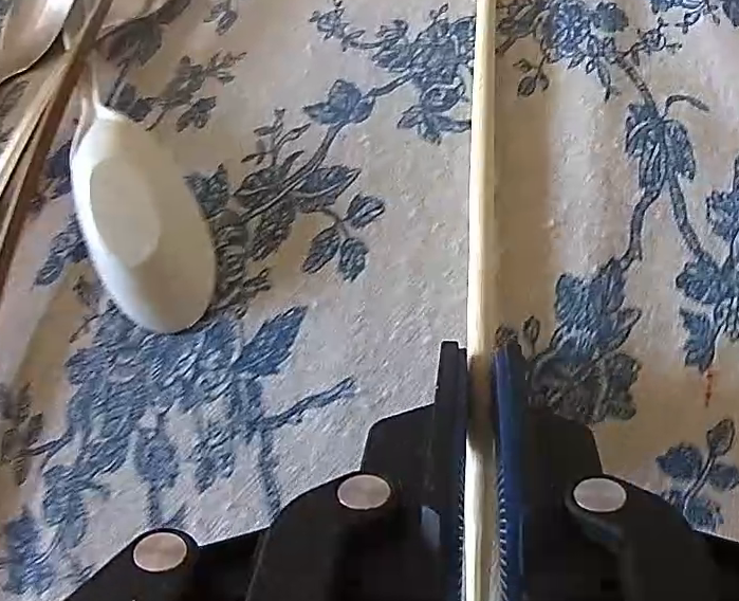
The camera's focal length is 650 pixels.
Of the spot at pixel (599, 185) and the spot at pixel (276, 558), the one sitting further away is the spot at pixel (599, 185).
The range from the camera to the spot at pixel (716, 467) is 116 mm.
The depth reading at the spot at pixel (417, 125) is 160 mm.
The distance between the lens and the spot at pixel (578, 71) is 156 mm.
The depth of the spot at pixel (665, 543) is 69 mm.
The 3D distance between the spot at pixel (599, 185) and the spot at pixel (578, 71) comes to 35 mm.
